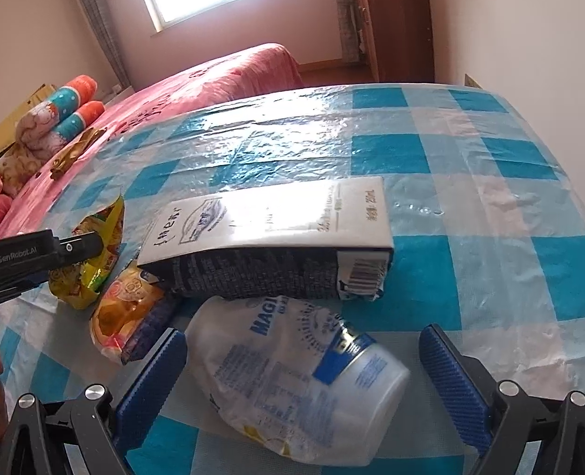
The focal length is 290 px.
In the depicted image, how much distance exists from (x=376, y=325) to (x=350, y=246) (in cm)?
4.0

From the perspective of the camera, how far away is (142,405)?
6.9cm

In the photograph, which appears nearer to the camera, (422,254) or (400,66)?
(422,254)

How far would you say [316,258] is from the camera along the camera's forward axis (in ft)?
0.377

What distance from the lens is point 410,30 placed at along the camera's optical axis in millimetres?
1062

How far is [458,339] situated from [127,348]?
0.534ft

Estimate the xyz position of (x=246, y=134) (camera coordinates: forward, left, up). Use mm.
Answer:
(273, 47, 104)

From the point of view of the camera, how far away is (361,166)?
0.648 feet

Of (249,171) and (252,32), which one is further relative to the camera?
(252,32)

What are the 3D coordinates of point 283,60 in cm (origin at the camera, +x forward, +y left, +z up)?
(133.0, 5.6, 94.6)

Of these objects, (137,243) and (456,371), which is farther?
(137,243)

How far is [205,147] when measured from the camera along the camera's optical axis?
0.910 feet

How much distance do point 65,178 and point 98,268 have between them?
988mm

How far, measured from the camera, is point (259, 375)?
0.095 m

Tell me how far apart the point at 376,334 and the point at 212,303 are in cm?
7.4

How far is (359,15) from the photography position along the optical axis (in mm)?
1729

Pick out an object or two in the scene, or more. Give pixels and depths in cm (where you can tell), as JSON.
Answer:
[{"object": "crumpled clear plastic bottle", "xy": [298, 389]}, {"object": "wooden cabinet", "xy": [396, 11], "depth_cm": 100.0}, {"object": "small orange wrapper", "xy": [130, 310], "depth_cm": 14.3}, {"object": "white milk carton", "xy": [265, 235], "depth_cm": 12.3}]

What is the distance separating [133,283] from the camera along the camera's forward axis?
0.516 ft
